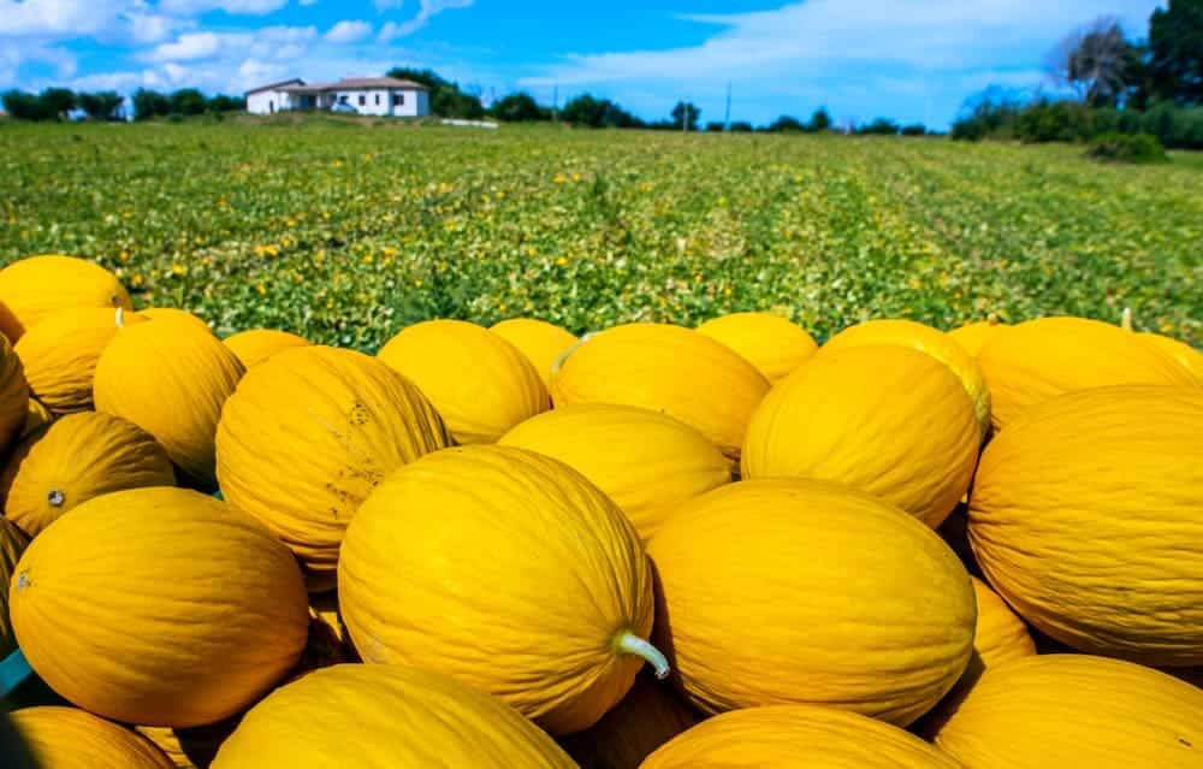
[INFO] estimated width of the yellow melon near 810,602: 15.1 cm
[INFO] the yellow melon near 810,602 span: 22.0 cm
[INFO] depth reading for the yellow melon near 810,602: 70.6 cm
